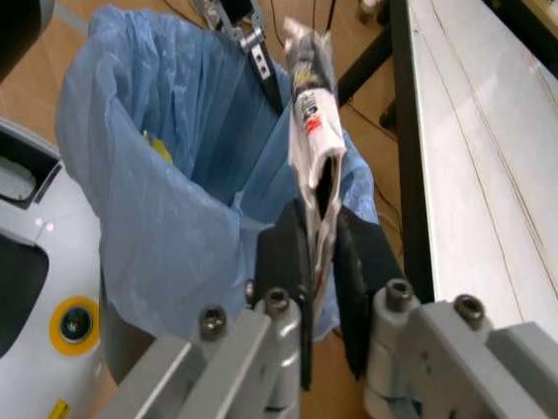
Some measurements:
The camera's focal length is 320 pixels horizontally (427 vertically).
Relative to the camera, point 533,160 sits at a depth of 46.4 centimetres.
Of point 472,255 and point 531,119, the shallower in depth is point 472,255.
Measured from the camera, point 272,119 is 37.4 centimetres away.
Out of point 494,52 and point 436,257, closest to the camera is point 436,257.
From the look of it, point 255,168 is 40.1 centimetres from the camera.
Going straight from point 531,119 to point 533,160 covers 12.0 centimetres.
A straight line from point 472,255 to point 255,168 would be 24.5 centimetres long.
